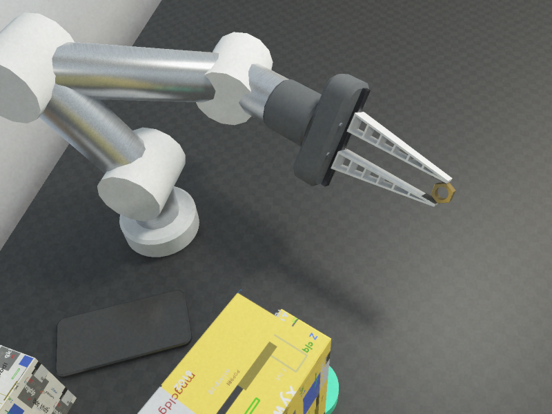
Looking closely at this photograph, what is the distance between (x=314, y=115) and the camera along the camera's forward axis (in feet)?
1.703

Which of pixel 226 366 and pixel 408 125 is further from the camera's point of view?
pixel 408 125

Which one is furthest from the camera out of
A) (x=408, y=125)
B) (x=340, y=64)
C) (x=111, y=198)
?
(x=340, y=64)

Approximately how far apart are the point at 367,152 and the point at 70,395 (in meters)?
0.497

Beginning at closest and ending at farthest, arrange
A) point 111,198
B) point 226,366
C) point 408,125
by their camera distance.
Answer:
point 226,366, point 111,198, point 408,125

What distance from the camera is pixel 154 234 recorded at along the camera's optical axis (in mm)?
618

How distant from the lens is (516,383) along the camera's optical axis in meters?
0.515

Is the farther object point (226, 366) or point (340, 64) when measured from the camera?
point (340, 64)

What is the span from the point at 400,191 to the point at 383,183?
0.022 meters

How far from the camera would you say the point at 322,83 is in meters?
0.851

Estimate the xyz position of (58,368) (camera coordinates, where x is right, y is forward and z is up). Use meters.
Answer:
(-0.235, 0.541, -0.175)

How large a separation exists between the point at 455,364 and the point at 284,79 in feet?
1.178

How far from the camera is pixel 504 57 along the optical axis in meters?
0.874

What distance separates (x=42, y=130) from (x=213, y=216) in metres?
0.749

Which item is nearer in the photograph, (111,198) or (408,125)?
(111,198)

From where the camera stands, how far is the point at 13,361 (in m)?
0.445

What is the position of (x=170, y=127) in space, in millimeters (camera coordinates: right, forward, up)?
(-168, 798, 127)

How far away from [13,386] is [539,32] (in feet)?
3.227

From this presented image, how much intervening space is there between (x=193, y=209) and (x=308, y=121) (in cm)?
20.6

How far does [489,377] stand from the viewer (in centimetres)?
52.1

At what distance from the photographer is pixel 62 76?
49.2cm

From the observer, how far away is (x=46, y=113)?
1.649 feet

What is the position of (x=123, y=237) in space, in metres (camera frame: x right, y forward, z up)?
(-0.202, 0.661, -0.041)
